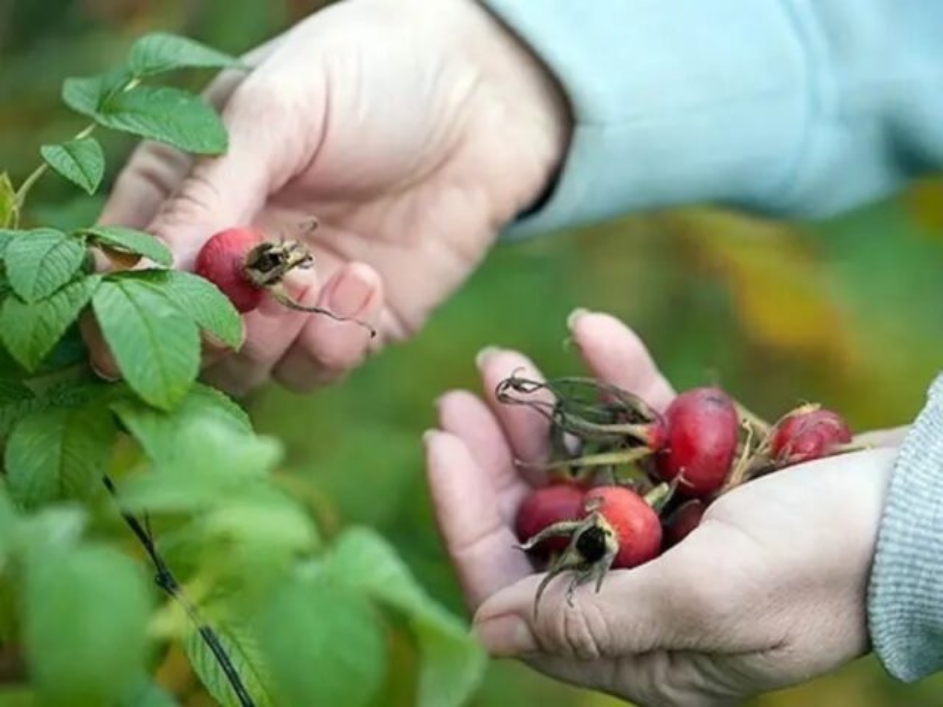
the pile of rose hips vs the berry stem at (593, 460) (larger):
The pile of rose hips
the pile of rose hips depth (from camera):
102.6 cm
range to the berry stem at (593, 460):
102.1 cm
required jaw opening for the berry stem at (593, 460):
0.4 cm
